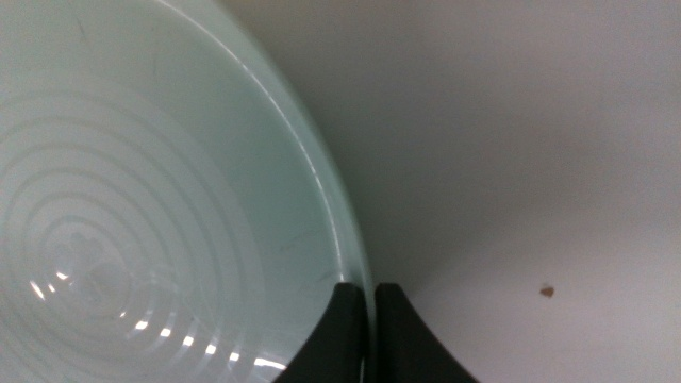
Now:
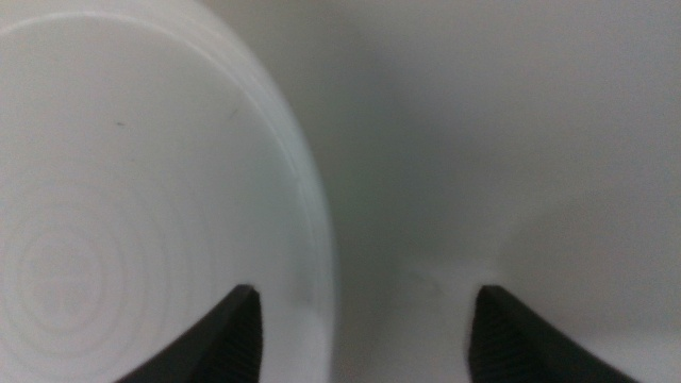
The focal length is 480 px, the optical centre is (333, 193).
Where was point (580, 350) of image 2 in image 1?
on the gripper
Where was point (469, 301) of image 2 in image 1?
moved
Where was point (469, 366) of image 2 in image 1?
on the gripper
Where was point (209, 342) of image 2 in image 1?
on the gripper
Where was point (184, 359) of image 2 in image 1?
on the gripper
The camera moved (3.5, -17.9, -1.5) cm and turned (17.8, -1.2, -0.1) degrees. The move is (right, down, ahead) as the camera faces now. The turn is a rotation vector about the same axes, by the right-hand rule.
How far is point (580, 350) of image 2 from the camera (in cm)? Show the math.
In image 1: it moves with the camera, so can't triangulate
Depth ≈ 8.7 cm
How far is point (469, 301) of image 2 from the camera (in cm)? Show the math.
In image 1: it moved, so can't triangulate
Depth ≈ 11.2 cm
